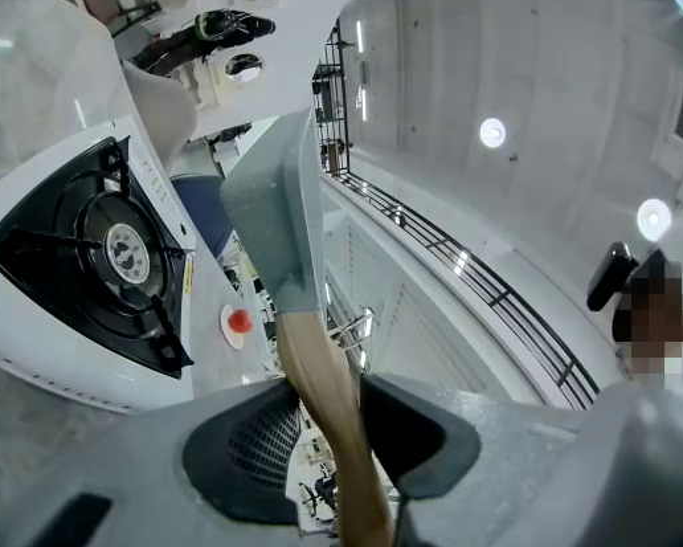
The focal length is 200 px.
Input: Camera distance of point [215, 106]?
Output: Around 89.6 in.
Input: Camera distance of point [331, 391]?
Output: Around 3.4 in.
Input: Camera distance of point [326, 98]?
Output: Around 158.3 in.
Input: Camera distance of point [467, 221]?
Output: Around 148.0 in.
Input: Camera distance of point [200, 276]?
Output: Around 18.0 in.
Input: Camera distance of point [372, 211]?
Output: Around 130.9 in.
